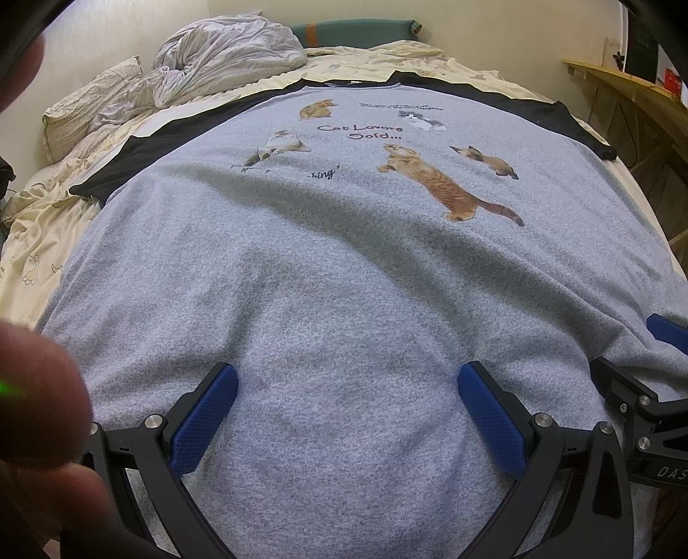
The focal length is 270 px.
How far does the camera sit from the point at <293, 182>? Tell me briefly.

From where the picture was taken, the point at <293, 182> is about 16 cm away.

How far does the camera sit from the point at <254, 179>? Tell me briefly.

From where the picture was taken, the point at <254, 179> is about 17 cm away.

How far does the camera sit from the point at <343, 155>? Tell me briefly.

From where the picture was taken, the point at <343, 155> is about 19 cm away.

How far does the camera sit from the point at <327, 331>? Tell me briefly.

From where the picture was taken, the point at <327, 331> is about 11 cm away.

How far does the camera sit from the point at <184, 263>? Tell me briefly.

From where the picture was taken, the point at <184, 263> is about 14 cm away.

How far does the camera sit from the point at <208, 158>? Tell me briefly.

From where the picture was taken, the point at <208, 158> is about 21 cm away.

